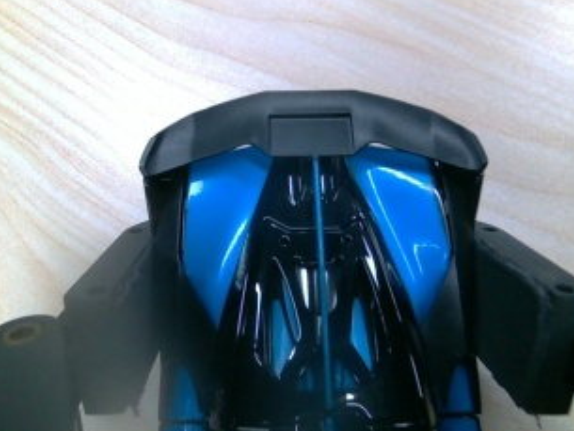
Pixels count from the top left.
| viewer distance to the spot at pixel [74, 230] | 11.8cm. |
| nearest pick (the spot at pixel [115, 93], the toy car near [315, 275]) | The toy car near [315, 275]. |
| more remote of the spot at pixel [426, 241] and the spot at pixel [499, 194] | The spot at pixel [499, 194]. |
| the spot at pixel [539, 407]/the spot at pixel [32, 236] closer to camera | The spot at pixel [539, 407]. |
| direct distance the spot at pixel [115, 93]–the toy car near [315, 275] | 9.7cm. |
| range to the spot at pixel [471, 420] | 7.3cm. |
